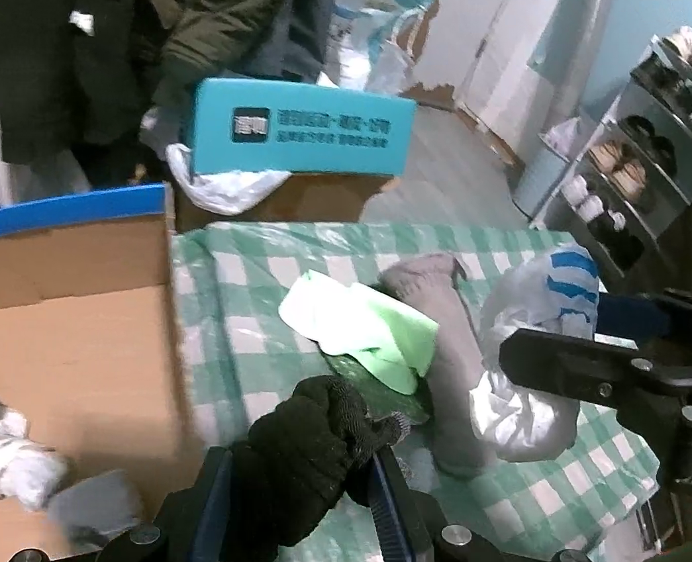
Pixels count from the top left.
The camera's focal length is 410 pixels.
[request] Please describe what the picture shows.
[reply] The picture shows black robotic grippers holding a dark fabric item and a white bundle with blue stripes above a table with a green and white checked cover, with an open cardboard box to the left and a teal box and footwear in the background.
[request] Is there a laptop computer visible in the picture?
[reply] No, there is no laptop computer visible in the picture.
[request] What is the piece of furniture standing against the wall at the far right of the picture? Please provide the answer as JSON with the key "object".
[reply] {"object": "shoe rack"}
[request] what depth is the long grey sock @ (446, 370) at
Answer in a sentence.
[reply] The image puts the long grey sock @ (446, 370) at a depth of 0.327 m.
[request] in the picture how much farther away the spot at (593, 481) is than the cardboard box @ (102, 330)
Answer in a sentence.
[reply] From the camera, the spot at (593, 481) is more distant than the cardboard box @ (102, 330) by 0.046 m.
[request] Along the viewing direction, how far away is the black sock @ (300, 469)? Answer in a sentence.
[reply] Looking through the camera, the black sock @ (300, 469) is about 0.106 m away.
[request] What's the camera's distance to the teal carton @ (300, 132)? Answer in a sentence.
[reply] Measured from the camera, the teal carton @ (300, 132) is 0.547 m away.
